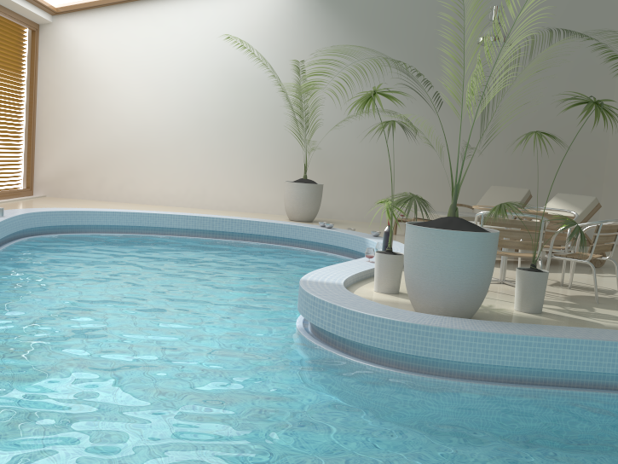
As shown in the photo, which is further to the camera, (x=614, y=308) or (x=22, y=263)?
(x=22, y=263)

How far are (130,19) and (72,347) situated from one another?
32.1 ft

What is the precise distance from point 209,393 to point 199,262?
192 inches

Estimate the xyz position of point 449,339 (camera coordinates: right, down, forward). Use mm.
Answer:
(870, 663, 4671)

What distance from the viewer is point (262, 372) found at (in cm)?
456

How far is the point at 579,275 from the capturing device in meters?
8.45

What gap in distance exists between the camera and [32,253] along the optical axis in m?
8.49

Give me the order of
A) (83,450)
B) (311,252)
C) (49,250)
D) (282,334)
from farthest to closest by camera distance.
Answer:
(311,252)
(49,250)
(282,334)
(83,450)

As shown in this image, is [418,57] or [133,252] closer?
[133,252]

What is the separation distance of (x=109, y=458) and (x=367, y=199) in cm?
1082

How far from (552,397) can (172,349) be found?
7.87 feet

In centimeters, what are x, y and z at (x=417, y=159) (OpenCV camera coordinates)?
(194, -130, 1361)

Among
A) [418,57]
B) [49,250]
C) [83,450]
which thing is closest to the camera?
[83,450]

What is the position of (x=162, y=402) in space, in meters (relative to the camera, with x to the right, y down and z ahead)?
(-0.76, 0.88, 3.87)

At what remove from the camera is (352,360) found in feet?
16.4

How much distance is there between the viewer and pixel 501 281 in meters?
7.29

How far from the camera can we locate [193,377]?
4339 mm

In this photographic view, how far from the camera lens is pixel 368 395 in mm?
4271

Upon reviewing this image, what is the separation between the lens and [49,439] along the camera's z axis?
129 inches

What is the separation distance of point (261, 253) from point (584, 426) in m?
6.46

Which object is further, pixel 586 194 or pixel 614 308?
pixel 586 194

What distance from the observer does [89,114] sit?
13477 mm

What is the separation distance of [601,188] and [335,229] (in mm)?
5691
